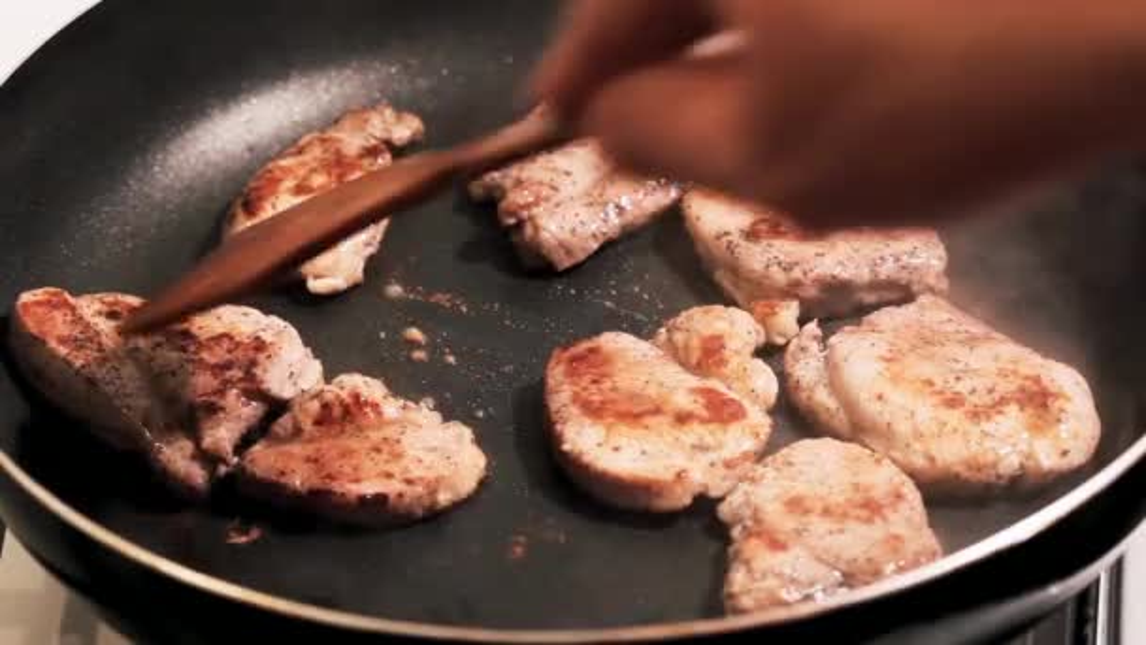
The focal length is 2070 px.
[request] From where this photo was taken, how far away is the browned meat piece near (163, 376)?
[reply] roughly 718 millimetres
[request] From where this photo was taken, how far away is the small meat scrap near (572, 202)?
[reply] roughly 789 millimetres
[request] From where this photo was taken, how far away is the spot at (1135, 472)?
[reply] roughly 597 millimetres
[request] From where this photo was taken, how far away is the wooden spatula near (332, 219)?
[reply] roughly 642 millimetres
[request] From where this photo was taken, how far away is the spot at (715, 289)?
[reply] roughly 782 millimetres
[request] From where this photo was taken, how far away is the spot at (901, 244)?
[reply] roughly 758 millimetres
